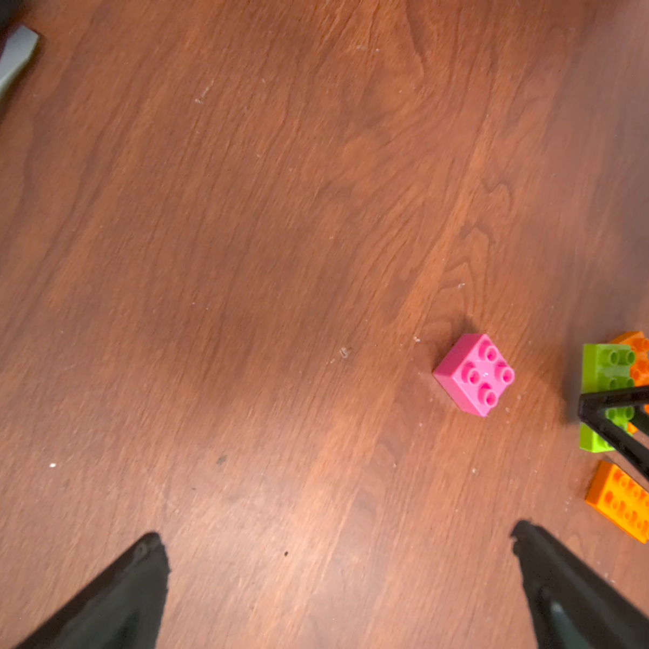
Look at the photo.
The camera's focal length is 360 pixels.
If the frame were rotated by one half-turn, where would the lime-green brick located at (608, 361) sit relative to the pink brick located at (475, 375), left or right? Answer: Left.
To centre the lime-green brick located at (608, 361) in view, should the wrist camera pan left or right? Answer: Right.
